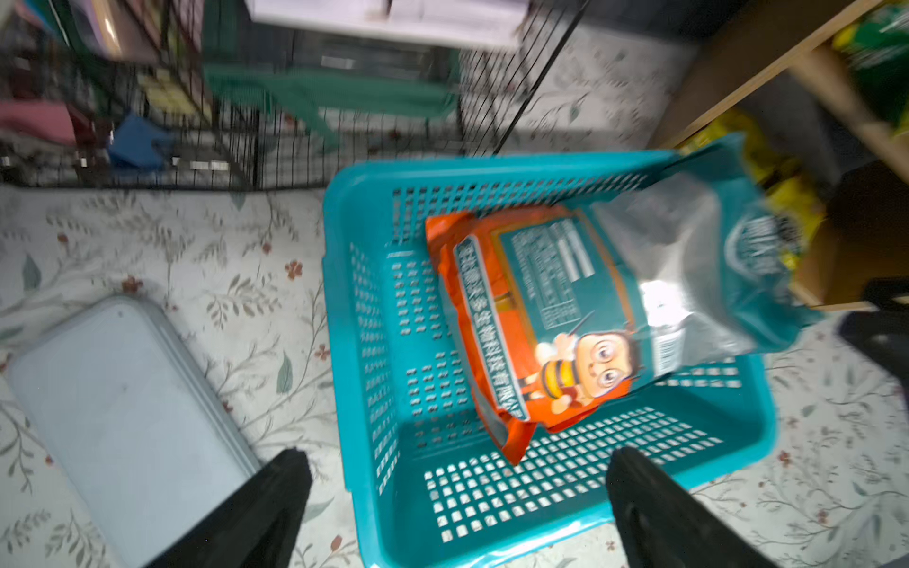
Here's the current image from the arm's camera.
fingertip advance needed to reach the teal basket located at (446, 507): 8.0 cm.
